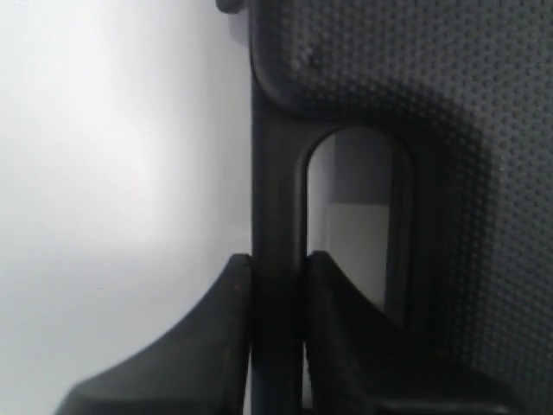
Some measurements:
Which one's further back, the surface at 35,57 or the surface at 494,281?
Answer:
surface at 35,57
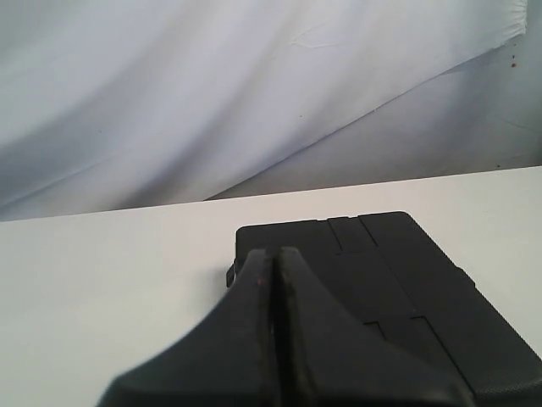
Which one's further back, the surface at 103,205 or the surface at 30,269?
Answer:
surface at 103,205
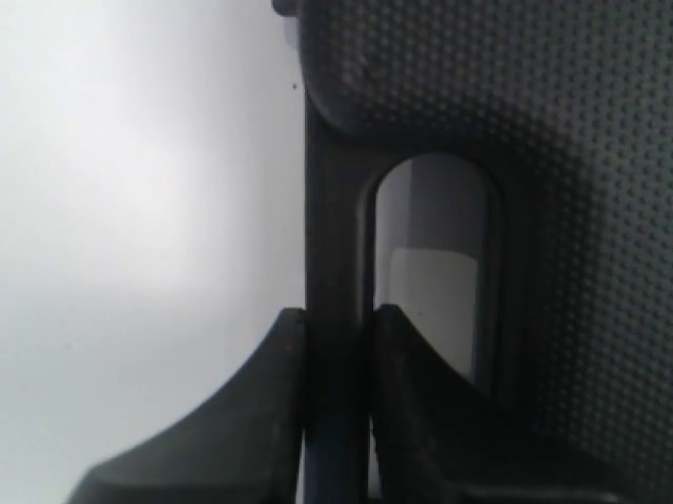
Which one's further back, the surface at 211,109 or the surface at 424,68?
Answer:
surface at 211,109
